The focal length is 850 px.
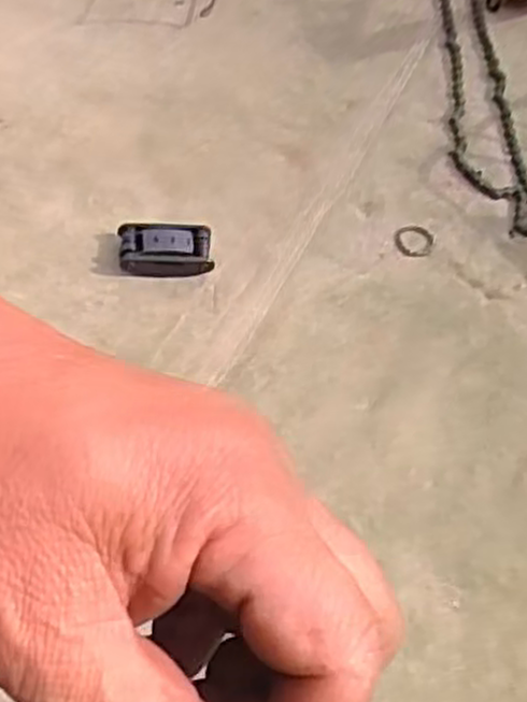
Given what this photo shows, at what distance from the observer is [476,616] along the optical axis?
68.4 cm

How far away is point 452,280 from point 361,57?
27.3 cm

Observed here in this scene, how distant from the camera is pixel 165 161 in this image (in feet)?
2.78

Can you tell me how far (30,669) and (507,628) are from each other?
1.990ft

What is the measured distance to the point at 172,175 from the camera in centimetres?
84.1

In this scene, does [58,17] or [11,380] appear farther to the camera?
[58,17]

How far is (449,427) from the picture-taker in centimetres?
74.9

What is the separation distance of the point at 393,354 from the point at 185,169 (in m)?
0.27

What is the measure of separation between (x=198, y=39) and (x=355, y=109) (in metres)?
0.18

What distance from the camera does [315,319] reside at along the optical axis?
79.1 centimetres

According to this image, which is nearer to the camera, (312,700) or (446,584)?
(312,700)

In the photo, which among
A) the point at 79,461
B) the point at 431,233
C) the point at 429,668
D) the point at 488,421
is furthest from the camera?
the point at 431,233

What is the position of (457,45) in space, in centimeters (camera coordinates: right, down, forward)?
(19.9, -31.5, 93.5)

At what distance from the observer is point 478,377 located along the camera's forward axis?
0.77 m

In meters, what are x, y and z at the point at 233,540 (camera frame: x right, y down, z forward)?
(-0.006, 0.035, 0.158)

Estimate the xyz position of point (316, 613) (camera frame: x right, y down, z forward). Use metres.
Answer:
(0.010, 0.049, 0.159)

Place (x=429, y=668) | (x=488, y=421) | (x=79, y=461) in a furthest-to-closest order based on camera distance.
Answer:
(x=488, y=421)
(x=429, y=668)
(x=79, y=461)

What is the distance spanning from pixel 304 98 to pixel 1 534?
789 mm

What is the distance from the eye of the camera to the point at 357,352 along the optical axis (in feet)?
2.56

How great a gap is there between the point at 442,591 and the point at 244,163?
0.43 meters

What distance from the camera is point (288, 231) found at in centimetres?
82.0

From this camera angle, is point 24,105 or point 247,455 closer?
point 247,455

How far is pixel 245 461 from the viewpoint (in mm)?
163
